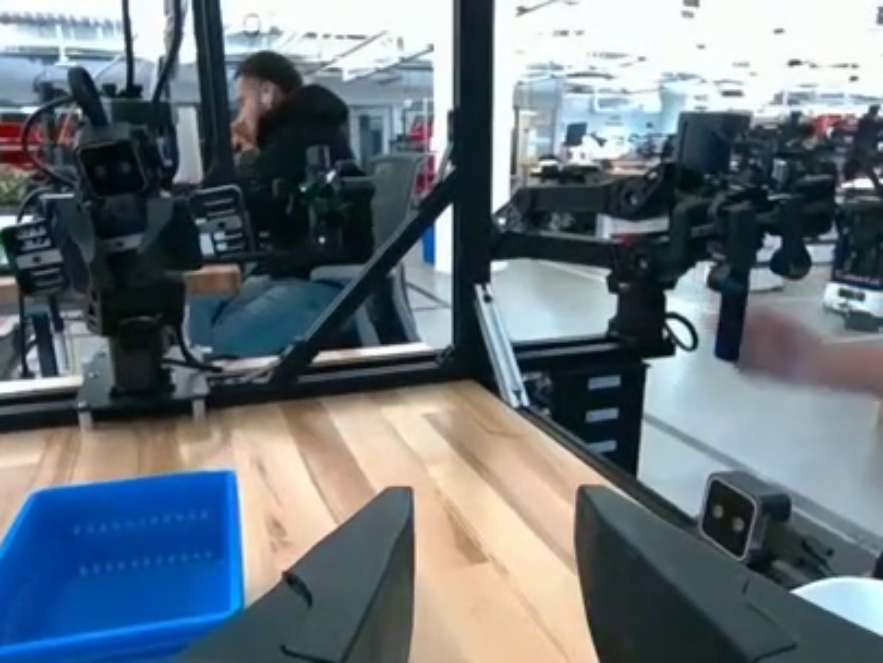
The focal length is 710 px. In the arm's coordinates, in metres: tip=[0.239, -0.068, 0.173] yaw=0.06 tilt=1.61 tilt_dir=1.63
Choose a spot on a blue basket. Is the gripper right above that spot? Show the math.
Blue basket: at (112, 581)
Going straight down, the gripper lands: below the picture
Offset right in the picture ≈ -0.202 m
Offset up in the picture ≈ 0.258 m
Picture right, in the arm's axes = (cos(yaw), sin(yaw)) = (cos(0.06), sin(0.06)) = (0.998, 0.060)
Picture up, in the arm's axes = (-sin(yaw), cos(yaw)) = (-0.060, 0.998)
Move = offset right * picture right + offset up * picture up = -0.202 * (0.998, 0.060) + 0.258 * (-0.060, 0.998) = (-0.217, 0.245) m
Target = tip + move = (0.239, -0.068) + (-0.217, 0.245) = (0.022, 0.177) m
Distance to move = sqrt((-0.217)^2 + 0.245^2) = 0.327 m
Lined up (within 0.02 m)? 0.327 >= 0.02, so no
